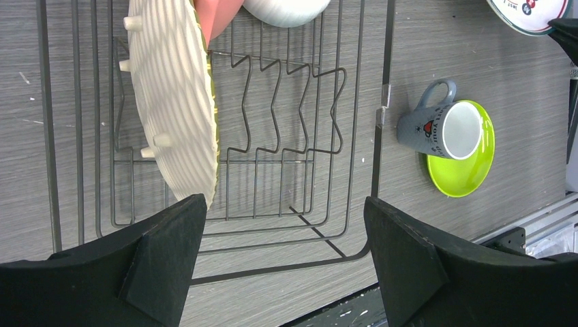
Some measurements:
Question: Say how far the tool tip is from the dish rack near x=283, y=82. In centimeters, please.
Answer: about 22.6 centimeters

